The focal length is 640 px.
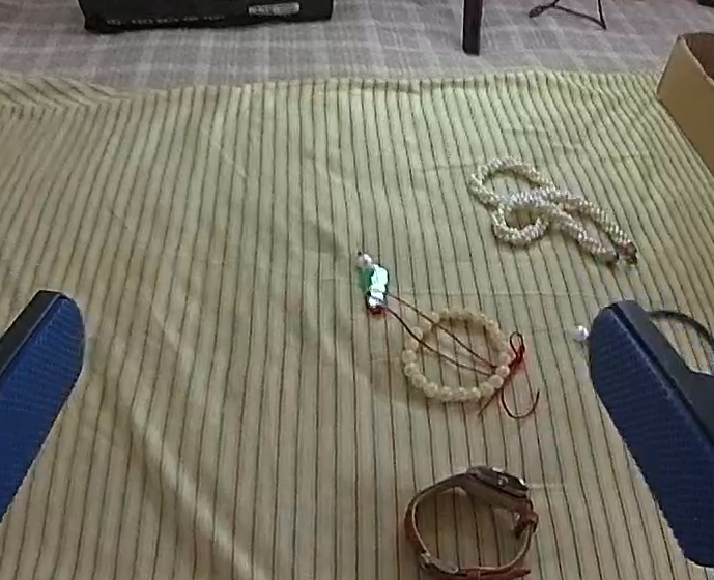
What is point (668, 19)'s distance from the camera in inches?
24.23

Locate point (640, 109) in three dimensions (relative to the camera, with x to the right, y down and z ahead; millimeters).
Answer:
(247, -143, 497)

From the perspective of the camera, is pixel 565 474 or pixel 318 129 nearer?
pixel 565 474

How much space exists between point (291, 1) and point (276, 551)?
0.452 meters

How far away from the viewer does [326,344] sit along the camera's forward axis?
0.342 meters

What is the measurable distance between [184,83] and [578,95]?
0.325 meters

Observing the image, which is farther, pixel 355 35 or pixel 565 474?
pixel 355 35

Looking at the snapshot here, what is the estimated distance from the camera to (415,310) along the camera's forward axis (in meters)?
0.361

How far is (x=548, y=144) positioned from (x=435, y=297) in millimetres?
173

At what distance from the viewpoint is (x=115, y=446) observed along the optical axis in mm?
292

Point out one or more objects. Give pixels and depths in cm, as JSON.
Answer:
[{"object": "striped sheet", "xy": [173, 258], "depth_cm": 36.3}, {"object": "watch", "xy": [474, 522], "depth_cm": 29.1}]

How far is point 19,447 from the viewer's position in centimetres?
8.9

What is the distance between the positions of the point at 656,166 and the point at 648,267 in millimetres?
109

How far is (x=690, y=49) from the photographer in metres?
0.478

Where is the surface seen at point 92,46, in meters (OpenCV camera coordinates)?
(-0.231, -0.202, 0.490)

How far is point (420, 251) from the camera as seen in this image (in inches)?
15.26

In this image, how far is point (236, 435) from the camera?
306 millimetres

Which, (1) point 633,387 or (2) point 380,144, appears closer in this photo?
(1) point 633,387
